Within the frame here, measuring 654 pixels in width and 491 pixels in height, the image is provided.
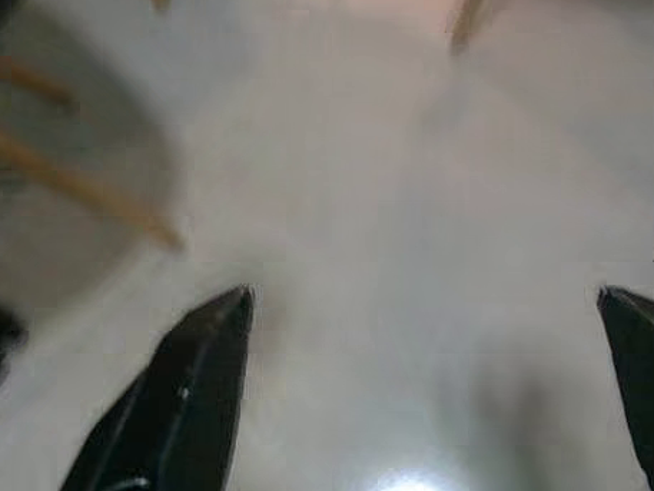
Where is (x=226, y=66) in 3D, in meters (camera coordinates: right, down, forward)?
(-0.154, -0.277, 0.911)

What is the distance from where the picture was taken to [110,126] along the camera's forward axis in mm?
958

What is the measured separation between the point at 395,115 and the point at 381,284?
24.2 centimetres

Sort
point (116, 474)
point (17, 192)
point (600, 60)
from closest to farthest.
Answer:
1. point (116, 474)
2. point (600, 60)
3. point (17, 192)

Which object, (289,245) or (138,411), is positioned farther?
(289,245)

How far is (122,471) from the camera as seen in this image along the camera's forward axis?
68 millimetres

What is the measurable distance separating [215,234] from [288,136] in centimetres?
17.9

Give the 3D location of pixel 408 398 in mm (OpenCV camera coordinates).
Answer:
(102, 191, 722)

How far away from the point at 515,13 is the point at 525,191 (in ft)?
0.915

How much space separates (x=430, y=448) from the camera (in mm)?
687

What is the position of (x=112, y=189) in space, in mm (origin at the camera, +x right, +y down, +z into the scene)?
(-329, -86, 926)

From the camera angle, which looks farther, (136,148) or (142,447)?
(136,148)

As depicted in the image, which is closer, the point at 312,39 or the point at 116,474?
the point at 116,474

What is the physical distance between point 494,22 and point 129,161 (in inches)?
23.41

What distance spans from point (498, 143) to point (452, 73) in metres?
0.128

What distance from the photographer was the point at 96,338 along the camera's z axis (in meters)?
0.855

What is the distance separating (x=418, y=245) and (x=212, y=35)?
1.610ft

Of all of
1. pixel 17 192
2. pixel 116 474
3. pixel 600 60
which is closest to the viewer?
pixel 116 474

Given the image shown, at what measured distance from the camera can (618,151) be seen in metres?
0.750

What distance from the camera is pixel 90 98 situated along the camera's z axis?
98.3 cm

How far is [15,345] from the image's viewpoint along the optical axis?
877mm

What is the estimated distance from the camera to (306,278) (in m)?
0.826

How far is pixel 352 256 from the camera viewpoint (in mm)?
794
